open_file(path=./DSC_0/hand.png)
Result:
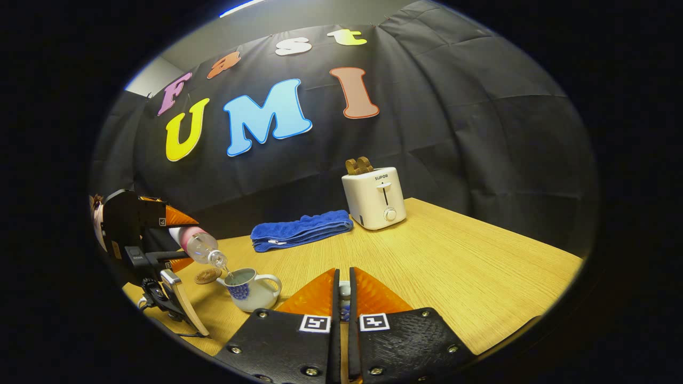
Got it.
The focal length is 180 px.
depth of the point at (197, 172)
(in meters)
0.567
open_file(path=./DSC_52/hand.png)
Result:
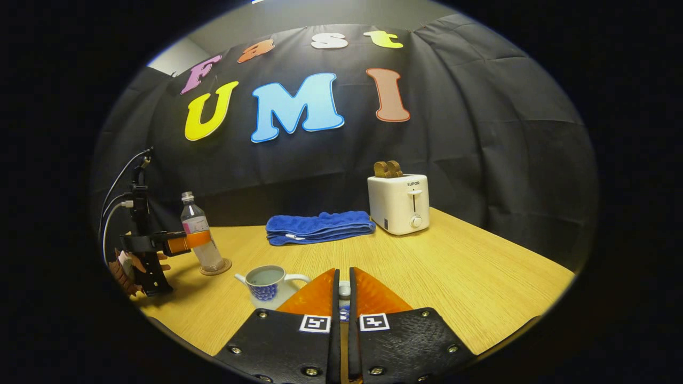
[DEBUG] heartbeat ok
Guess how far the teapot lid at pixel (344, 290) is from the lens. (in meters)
0.106
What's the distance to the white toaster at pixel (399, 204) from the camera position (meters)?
0.410
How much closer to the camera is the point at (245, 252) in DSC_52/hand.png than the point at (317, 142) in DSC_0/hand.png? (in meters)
0.242
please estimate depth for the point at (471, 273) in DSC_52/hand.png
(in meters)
0.188
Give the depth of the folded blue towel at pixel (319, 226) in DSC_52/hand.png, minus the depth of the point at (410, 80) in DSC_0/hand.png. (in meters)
-0.094
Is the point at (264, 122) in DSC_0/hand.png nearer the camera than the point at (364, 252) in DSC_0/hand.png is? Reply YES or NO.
NO
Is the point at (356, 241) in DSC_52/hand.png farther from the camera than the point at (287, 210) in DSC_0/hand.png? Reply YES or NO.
NO
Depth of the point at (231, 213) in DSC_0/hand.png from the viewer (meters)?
0.622
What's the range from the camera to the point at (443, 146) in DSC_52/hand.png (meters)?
0.617
